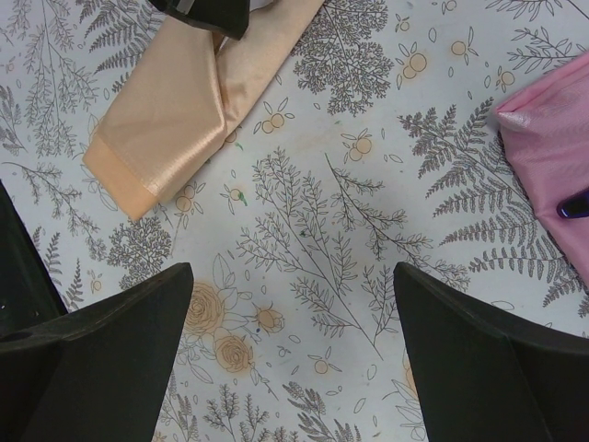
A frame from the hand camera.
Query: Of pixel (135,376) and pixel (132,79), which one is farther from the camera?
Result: Pixel (132,79)
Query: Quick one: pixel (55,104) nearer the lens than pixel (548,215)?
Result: Nope
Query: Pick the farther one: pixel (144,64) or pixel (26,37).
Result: Pixel (26,37)
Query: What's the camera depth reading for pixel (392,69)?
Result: 8.9 inches
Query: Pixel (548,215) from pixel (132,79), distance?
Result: 11.0 inches
